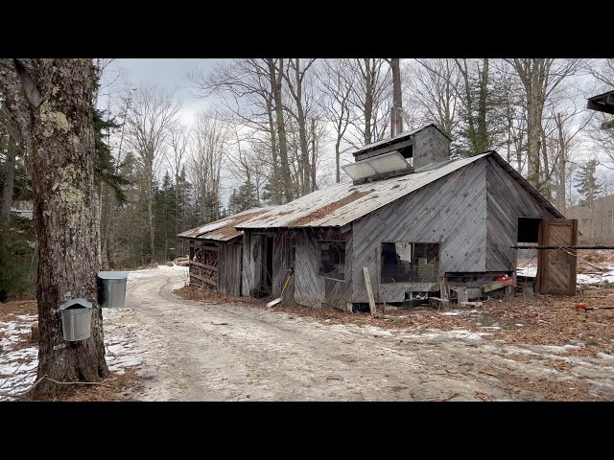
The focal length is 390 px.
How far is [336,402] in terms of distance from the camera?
35.0 inches

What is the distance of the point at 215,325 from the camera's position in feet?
34.7

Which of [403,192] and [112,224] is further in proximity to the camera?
[112,224]

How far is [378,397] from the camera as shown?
16.5 ft

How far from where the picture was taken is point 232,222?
70.3ft

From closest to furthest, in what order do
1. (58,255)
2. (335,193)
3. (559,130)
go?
(58,255)
(335,193)
(559,130)

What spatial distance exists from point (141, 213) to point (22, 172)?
2164cm

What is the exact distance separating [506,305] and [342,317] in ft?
17.9

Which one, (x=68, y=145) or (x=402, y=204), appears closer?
(x=68, y=145)

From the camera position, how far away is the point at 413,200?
1270 cm

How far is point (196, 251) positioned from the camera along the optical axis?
887 inches

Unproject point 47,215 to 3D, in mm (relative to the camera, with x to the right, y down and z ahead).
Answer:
(-3297, -189, 4906)

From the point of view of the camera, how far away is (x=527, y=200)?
14.0m

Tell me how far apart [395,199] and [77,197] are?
9.23 meters

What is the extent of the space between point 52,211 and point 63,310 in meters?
1.26

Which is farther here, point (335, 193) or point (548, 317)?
point (335, 193)

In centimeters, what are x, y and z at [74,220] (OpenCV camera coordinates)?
(-304, -12, 504)

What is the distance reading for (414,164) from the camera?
15.8 metres

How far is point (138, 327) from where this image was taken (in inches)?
403

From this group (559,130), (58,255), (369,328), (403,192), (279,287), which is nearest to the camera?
(58,255)

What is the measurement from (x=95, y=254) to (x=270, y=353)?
148 inches

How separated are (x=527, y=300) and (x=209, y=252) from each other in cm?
1475

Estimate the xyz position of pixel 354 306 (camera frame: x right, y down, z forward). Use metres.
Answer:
(1.48, 2.37, 12.01)
